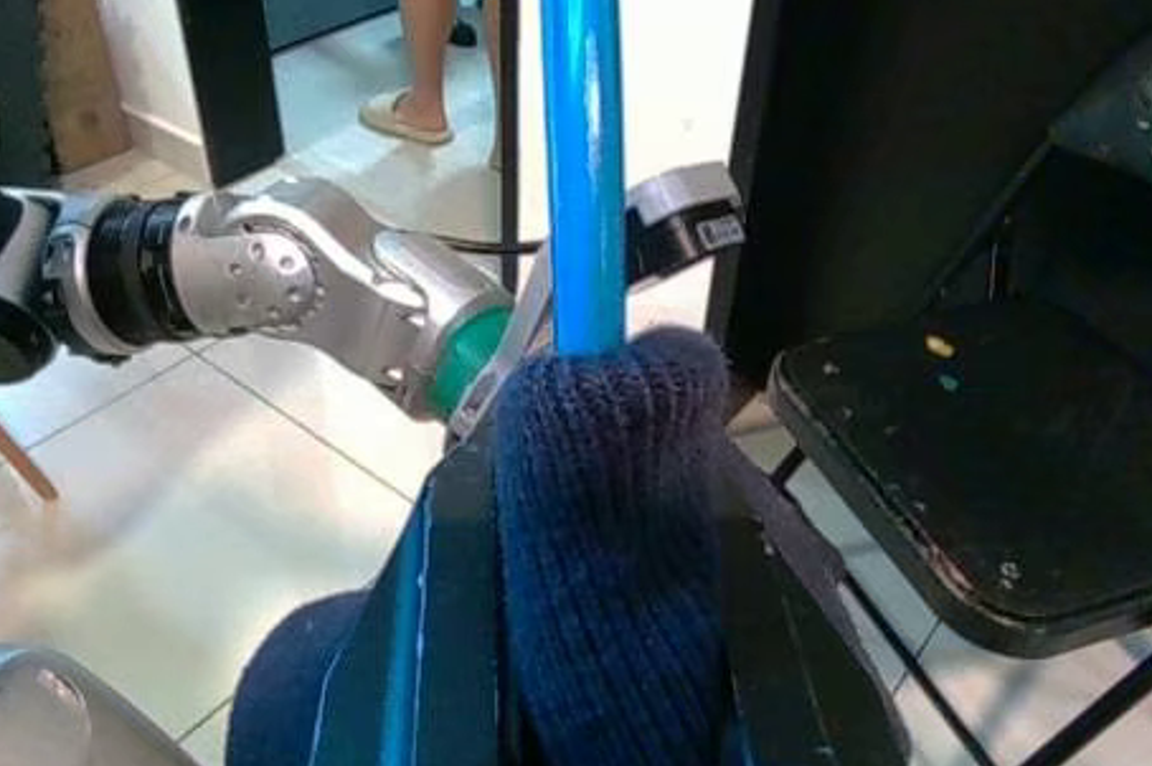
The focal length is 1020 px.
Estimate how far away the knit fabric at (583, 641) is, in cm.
7.2
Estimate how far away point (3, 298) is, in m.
0.376
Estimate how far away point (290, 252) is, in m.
0.372
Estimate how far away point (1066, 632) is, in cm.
76.5
